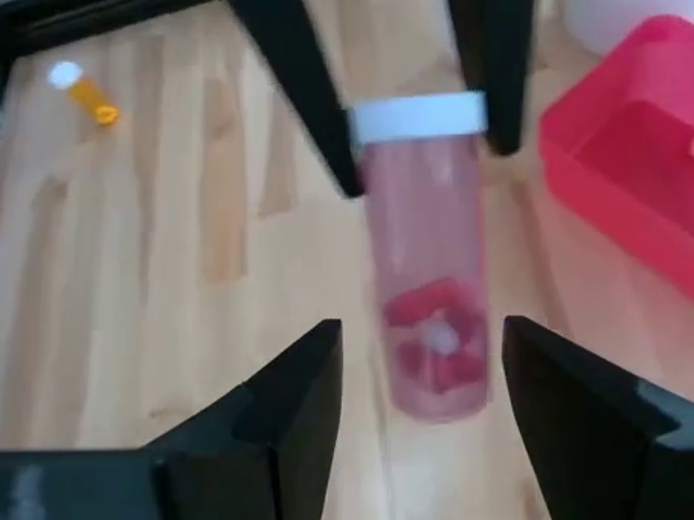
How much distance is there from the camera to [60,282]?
0.440 meters

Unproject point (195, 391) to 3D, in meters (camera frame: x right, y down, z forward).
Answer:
(-0.107, 0.094, 0.364)

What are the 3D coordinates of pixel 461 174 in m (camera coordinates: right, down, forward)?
(0.020, -0.015, 0.085)

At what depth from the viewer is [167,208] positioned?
1.446ft

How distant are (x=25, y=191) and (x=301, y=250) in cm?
30.0

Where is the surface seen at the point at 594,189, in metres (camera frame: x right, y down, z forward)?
(0.149, -0.042, 0.289)

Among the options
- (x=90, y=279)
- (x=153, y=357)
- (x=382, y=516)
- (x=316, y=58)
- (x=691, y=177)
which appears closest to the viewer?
(x=316, y=58)

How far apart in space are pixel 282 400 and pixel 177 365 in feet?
1.086

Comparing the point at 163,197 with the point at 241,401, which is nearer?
the point at 241,401

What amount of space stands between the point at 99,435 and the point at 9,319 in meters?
0.146

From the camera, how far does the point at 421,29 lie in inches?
17.49

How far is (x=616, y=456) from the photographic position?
63 millimetres

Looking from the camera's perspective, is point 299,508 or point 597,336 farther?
point 597,336

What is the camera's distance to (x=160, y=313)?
1.309ft

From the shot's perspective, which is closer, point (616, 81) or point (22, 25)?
point (616, 81)

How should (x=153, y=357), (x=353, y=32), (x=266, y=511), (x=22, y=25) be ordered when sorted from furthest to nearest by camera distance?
(x=22, y=25)
(x=353, y=32)
(x=153, y=357)
(x=266, y=511)

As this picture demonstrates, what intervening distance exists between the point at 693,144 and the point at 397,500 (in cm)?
30.9

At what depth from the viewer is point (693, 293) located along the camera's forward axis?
28.4cm

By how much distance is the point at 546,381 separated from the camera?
0.082 metres

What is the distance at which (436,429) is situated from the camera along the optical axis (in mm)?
307

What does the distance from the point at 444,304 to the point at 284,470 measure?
4.2 centimetres

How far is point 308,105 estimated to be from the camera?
0.288ft
